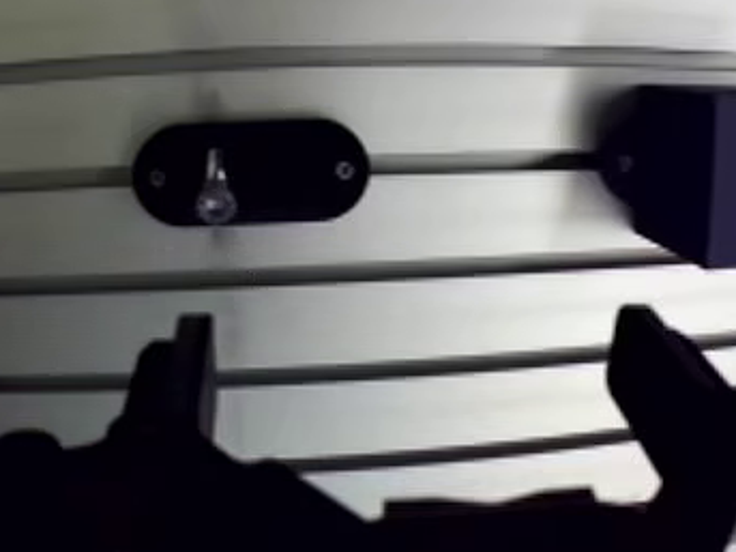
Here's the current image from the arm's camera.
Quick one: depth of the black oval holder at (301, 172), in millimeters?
Estimated at 359mm.
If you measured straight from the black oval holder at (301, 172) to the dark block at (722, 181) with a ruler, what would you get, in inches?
Just about 7.2in.
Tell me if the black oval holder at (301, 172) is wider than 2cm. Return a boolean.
true
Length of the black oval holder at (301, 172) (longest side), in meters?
I'd guess 0.105m.
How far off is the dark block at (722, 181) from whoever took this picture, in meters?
Maybe 0.308m.
